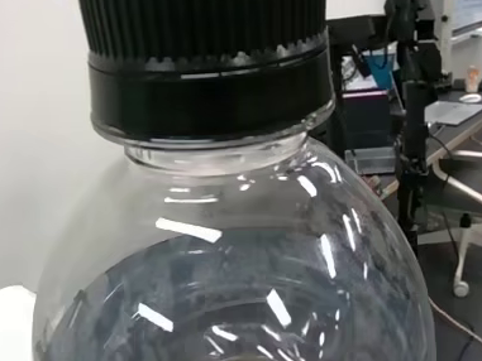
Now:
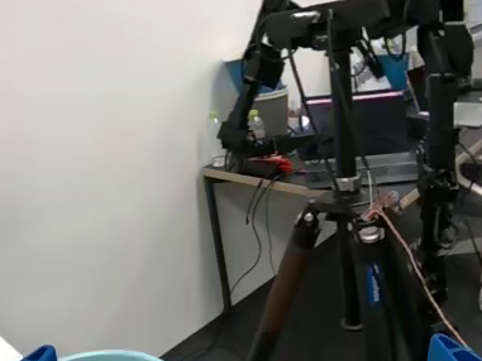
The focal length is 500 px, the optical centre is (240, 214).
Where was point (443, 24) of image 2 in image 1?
[417, 42]
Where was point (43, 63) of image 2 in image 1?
[59, 58]
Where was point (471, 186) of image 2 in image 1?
[447, 179]
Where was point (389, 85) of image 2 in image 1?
[374, 84]
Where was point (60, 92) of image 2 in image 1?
[73, 85]
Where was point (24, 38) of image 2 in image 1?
[43, 35]
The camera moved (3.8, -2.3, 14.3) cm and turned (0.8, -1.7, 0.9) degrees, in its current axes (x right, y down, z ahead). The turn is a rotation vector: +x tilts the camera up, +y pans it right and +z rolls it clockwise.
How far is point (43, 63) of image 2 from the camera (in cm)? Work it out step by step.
In image 1: (59, 58)
Lens distortion: small
Corrected for the turn = (59, 58) rotated by (-0.8, 1.7, -0.9) degrees = (74, 70)
Shift in x = 74 - 43 = 31 px
Pixels from centre = 74 - 240 = -166 px
Depth = (focal length × move right - pixels from centre × move ahead) / shift = (500 × 3.8 - (-166) × 14.3) / 31 = (1900 - (-2373.8)) / 31 = 4273.8 / 31 = 137.9 cm
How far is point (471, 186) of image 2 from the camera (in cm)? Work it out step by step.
In image 1: (447, 179)
Lens distortion: small
Corrected for the turn = (447, 179) rotated by (-0.8, 1.7, -0.9) degrees = (464, 182)
Shift in x = 464 - 471 = -7 px, too small to triangulate
Depth ≈ 196.3 cm
